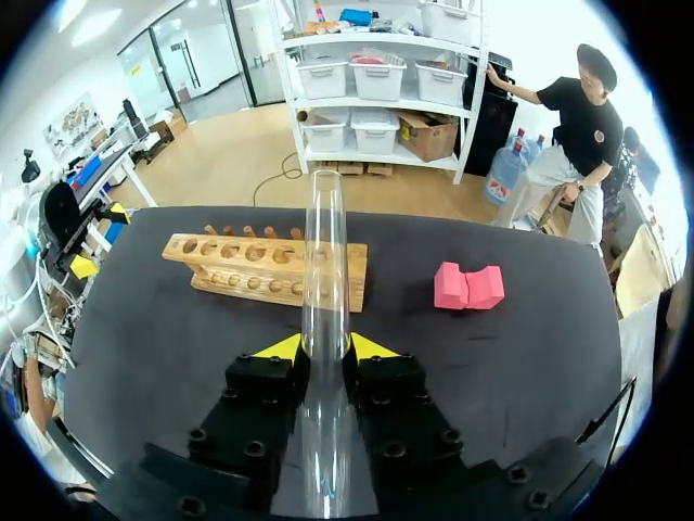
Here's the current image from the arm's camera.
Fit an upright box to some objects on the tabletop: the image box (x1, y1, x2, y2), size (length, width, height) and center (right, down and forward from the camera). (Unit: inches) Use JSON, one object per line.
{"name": "pink block", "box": [434, 262, 468, 309], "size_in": [1.7, 1.4, 1.5], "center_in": [4.8, 1.3, 9.9]}
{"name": "pink block", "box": [464, 266, 505, 309], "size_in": [1.7, 1.6, 1.6], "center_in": [6.6, 1.5, 9.7]}

